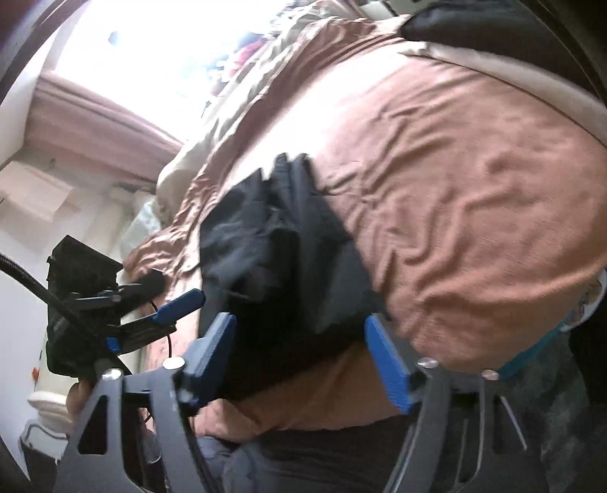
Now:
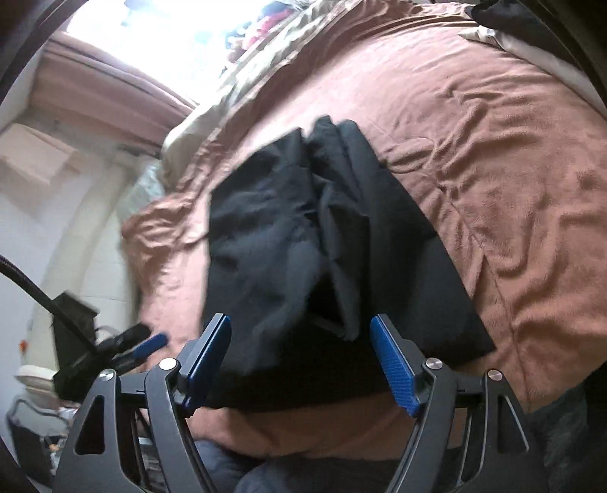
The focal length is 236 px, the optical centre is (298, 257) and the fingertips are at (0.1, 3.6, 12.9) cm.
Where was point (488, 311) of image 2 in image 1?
[396, 293]
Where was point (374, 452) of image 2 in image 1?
[331, 422]
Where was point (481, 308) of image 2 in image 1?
[390, 291]
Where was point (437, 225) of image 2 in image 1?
[359, 232]
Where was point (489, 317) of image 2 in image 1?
[398, 298]
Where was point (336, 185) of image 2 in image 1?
[282, 212]
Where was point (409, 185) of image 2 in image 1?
[341, 204]
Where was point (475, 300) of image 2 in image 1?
[385, 286]
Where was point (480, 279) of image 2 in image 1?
[390, 269]
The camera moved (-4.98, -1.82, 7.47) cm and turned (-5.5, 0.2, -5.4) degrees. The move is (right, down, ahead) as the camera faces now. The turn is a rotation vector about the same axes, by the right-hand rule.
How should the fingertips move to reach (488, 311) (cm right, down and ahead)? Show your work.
Same point in image 1: (396, 293)
Lens distortion: too large to triangulate
Estimated depth: about 12.2 cm
Right of the camera: about 13.3 cm
Down from the camera: about 3.7 cm
From the fingertips = (right, down, depth) - fingertips = (13.3, 3.7, 12.2) - (0.1, 3.6, 12.9) = (13.2, 0.1, -0.7) cm
If I closed now, would that point be between the fingertips? no
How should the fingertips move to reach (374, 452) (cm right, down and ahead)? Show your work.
Same point in image 1: (331, 422)
Lens distortion: too large to triangulate
Estimated depth: about 14.6 cm
Right of the camera: about 6.6 cm
Down from the camera: about 17.2 cm
From the fingertips = (right, down, depth) - fingertips = (6.6, 17.2, 14.6) - (0.1, 3.6, 12.9) = (6.5, 13.6, 1.7) cm
If I closed now, would that point be between the fingertips? no
